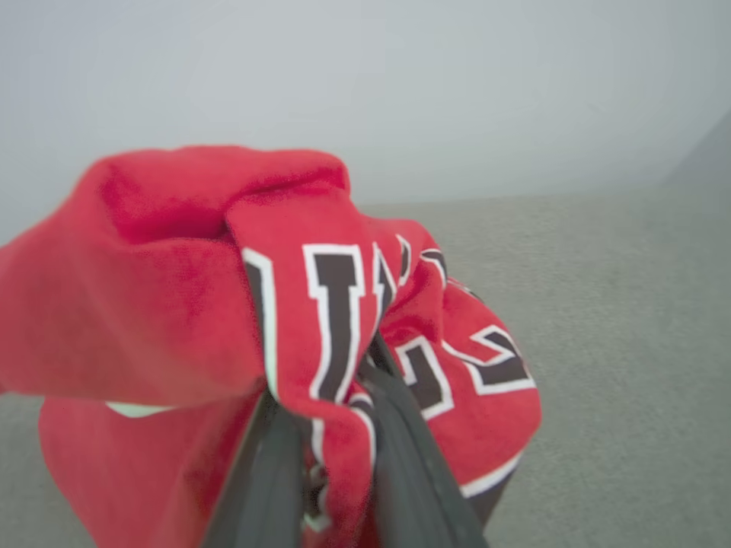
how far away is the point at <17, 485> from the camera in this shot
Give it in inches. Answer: 7.7 in
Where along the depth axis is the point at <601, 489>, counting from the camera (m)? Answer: 0.251 m
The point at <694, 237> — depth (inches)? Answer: 17.9 in
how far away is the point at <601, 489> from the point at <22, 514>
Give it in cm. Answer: 34.7 cm
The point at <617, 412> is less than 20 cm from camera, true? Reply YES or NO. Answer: NO
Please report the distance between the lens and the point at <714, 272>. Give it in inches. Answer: 16.5 in
